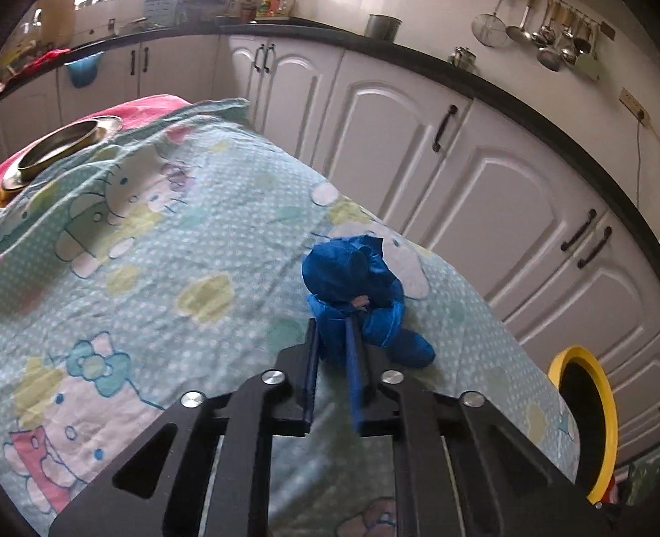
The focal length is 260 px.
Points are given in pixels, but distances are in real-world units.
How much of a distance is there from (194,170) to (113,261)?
0.108 metres

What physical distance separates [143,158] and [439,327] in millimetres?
266

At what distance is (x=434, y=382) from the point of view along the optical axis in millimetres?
131

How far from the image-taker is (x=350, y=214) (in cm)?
19.8

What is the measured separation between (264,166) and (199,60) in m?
1.279

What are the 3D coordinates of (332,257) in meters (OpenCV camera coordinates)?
(0.001, -0.005, 0.123)

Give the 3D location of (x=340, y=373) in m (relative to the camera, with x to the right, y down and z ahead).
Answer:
(0.005, 0.052, 0.123)

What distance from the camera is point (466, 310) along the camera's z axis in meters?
0.169

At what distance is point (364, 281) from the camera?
0.129 metres

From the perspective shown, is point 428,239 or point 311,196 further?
point 428,239

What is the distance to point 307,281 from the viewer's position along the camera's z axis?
0.125 metres

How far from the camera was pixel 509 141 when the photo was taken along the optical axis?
42.0cm

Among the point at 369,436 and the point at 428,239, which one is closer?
the point at 369,436

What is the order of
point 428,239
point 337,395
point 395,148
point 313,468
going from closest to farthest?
point 313,468, point 337,395, point 395,148, point 428,239

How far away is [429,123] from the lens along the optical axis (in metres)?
0.533

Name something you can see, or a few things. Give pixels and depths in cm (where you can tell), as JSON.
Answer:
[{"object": "steel bowl", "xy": [61, 144]}, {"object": "cartoon-print cloth", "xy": [180, 249], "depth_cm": 14.1}]

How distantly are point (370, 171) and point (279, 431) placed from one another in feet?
2.442

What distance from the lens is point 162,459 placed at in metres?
0.048
